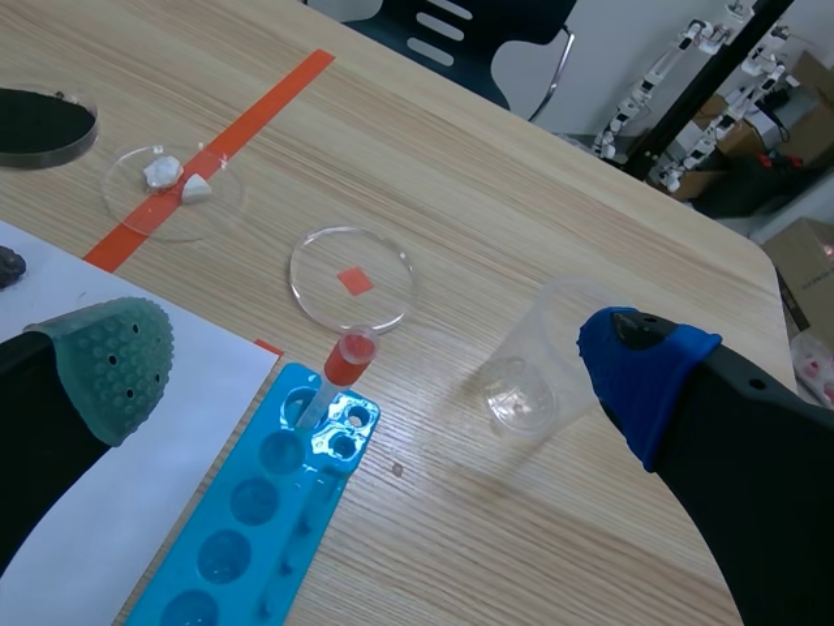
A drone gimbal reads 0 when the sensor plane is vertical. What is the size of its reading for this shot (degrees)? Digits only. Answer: 53
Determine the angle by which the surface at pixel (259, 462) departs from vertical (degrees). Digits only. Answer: 82
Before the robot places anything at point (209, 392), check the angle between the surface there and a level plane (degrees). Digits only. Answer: 1
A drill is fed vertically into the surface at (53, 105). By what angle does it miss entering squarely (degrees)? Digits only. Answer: 6
